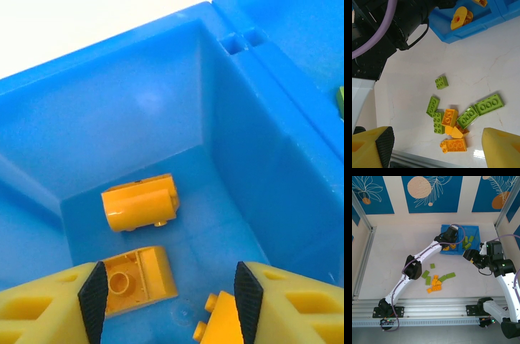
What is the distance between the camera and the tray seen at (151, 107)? 6.9 inches
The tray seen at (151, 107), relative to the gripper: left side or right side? left
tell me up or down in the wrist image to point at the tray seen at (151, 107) up
